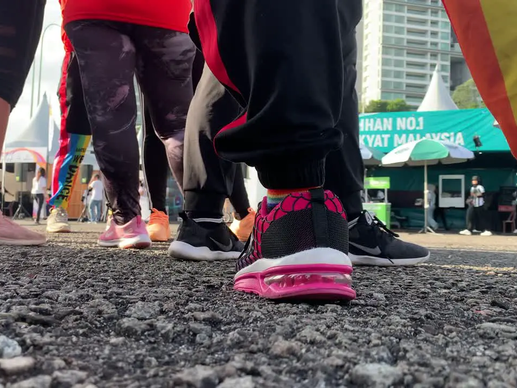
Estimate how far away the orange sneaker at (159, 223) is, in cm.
259.2
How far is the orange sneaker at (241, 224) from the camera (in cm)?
249.4
